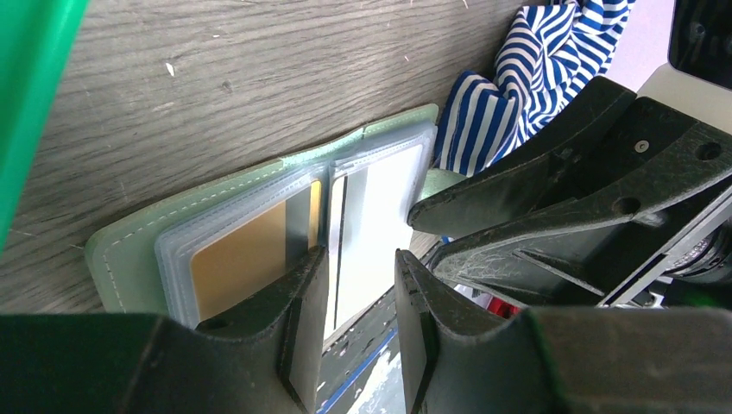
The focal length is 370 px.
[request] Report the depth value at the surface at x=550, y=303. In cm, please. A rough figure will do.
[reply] The range from the camera to the surface at x=550, y=303 is 18 cm.
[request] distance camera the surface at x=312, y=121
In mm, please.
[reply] From the viewpoint of this photo, the surface at x=312, y=121 is 126 mm away.
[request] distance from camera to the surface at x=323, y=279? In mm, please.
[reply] Measured from the camera, the surface at x=323, y=279 is 127 mm away.
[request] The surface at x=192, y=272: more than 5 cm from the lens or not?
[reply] Yes.
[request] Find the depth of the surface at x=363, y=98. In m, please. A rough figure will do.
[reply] From the lens, the surface at x=363, y=98 is about 0.14 m away.
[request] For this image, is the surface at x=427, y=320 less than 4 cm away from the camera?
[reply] No.
